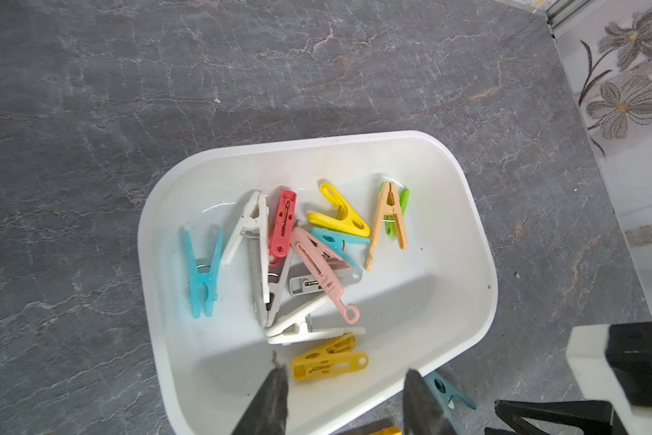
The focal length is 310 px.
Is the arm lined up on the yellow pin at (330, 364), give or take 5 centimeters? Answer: Nope.
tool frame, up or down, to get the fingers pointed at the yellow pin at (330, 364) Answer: Down.
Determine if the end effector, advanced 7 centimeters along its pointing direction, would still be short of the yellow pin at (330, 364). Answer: Yep.
